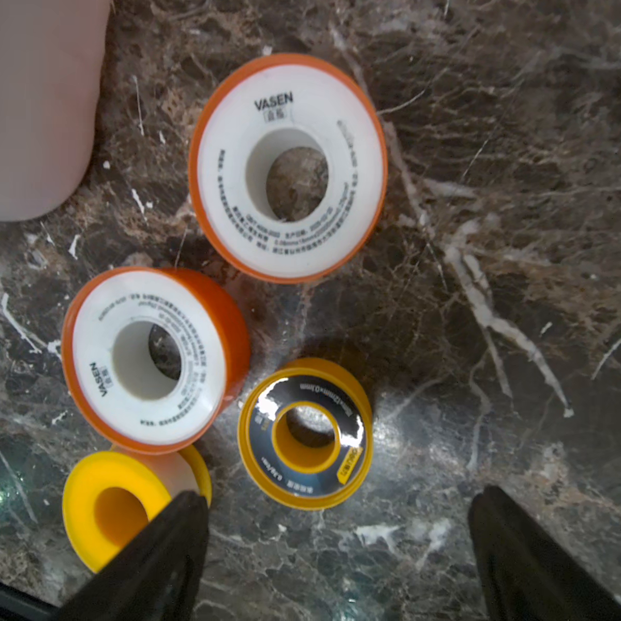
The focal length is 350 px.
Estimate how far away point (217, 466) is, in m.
0.169
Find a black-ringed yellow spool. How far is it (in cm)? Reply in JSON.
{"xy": [311, 477], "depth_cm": 14.5}
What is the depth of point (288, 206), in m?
0.148
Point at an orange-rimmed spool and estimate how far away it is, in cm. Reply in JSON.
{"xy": [286, 102], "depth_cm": 12.1}
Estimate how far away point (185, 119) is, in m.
0.150
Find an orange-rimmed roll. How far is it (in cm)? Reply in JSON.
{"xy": [152, 412], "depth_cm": 14.4}
